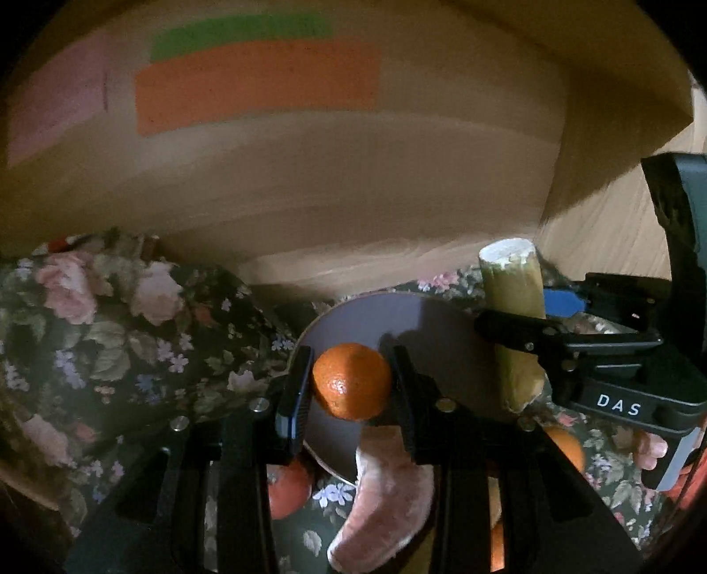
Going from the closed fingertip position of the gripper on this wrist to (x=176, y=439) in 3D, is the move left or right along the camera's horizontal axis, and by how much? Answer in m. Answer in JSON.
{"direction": "left", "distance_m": 0.049}

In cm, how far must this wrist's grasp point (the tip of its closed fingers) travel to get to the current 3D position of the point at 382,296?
14.3

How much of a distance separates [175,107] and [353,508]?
30.0 cm

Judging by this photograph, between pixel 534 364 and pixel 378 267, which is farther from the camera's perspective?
pixel 378 267

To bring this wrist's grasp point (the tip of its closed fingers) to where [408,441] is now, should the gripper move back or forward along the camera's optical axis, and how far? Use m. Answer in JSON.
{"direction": "back", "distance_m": 0.059}

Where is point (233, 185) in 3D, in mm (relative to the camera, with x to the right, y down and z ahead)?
(-100, -83, 200)

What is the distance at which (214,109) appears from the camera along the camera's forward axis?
15.5 centimetres

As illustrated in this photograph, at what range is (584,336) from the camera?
8.6cm

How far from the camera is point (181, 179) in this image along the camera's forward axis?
0.583 ft

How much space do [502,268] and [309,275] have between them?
0.652 ft

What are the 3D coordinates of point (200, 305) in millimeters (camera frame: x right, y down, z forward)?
(-119, 16, 187)

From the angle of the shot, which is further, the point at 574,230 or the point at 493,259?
the point at 574,230

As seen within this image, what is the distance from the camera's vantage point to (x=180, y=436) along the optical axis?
0.056 meters

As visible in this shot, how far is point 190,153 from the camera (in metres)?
0.169

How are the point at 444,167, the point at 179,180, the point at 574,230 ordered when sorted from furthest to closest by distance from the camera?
the point at 574,230 → the point at 444,167 → the point at 179,180

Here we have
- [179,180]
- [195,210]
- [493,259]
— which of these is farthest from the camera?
[195,210]

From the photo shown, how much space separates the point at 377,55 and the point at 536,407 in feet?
1.114

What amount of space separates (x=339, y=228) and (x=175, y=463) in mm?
240

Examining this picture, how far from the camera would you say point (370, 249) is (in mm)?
290

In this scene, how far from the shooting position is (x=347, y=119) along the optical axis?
198 mm

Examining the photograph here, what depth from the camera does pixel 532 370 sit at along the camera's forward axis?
132 millimetres

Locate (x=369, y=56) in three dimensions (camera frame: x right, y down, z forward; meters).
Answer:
(0.013, -0.190, 0.166)

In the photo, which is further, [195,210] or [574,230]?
[574,230]

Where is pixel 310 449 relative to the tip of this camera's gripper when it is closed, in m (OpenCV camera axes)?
(-0.027, 0.072, 0.021)

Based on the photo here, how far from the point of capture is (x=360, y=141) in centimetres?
21.5

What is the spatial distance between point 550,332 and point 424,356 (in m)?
0.139
